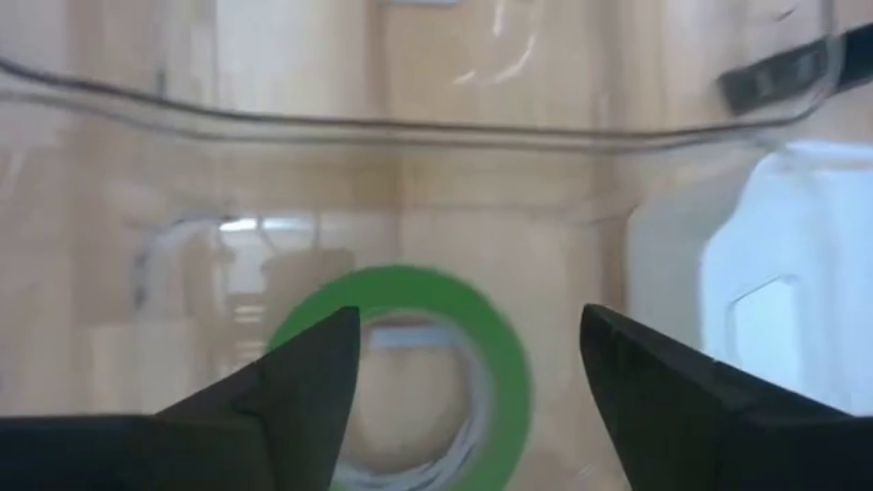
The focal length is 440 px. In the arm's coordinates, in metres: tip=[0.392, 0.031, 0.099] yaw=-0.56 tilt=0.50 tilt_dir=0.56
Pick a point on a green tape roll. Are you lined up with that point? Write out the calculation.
Green tape roll: pixel (411, 360)
Spot straight below the gripper: (410, 306)
Gap right in the image ~ 0.004 m
Gap up in the image ~ -0.027 m
Image right, in the arm's axes = (cos(yaw), sin(yaw)) = (cos(-0.56), sin(-0.56)) = (0.847, -0.531)
Image up, in the arm's axes = (-sin(yaw), cos(yaw)) = (0.531, 0.847)
Move = gap right * image right + gap up * image up = 0.004 * (0.847, -0.531) + (-0.027) * (0.531, 0.847) = (-0.011, -0.025) m
Target = tip + move = (0.392, 0.031) + (-0.011, -0.025) = (0.381, 0.006) m
Distance to move = sqrt((-0.011)**2 + (-0.025)**2) = 0.027 m
Lined up (within 0.02 m)? 0.027 >= 0.02, so no
